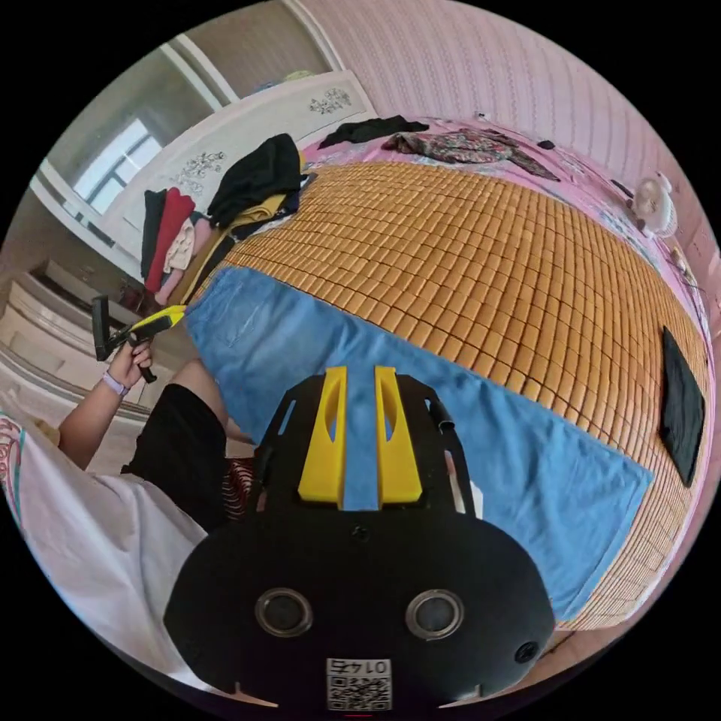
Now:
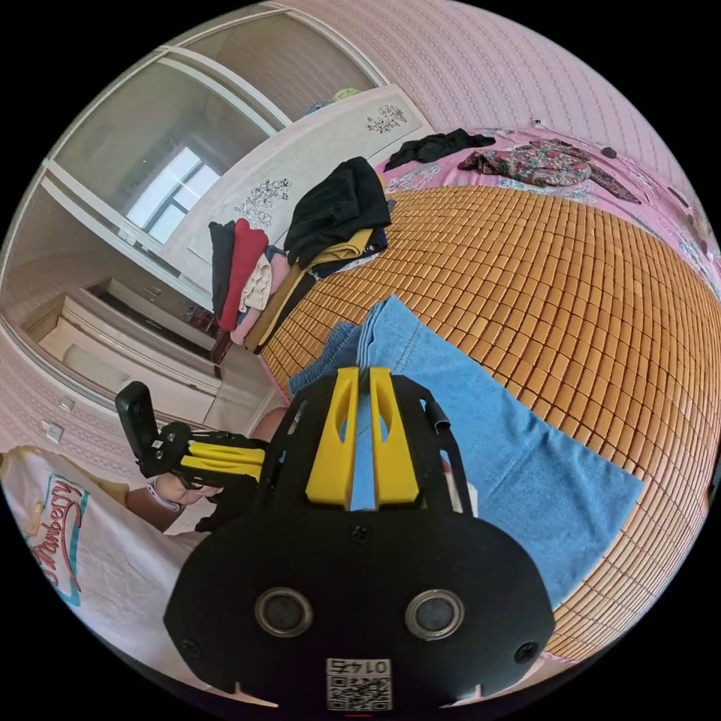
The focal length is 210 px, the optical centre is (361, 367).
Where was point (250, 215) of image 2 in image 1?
[183, 186]
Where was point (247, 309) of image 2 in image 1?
[171, 269]
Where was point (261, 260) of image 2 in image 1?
[186, 223]
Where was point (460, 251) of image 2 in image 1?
[357, 210]
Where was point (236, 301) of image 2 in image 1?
[161, 263]
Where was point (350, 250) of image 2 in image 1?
[263, 212]
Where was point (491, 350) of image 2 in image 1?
[364, 281]
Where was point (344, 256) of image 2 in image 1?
[258, 218]
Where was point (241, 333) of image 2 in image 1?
[165, 293]
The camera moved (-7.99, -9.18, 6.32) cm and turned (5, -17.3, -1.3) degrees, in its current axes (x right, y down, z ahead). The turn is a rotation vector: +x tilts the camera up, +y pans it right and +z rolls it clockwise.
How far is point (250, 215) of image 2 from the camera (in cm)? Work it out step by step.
Match in image 1: (183, 186)
Lens distortion: too large to triangulate
Estimated depth ≈ 72.8 cm
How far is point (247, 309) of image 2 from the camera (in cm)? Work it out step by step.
Match in image 1: (171, 269)
Lens distortion: too large to triangulate
Estimated depth ≈ 59.2 cm
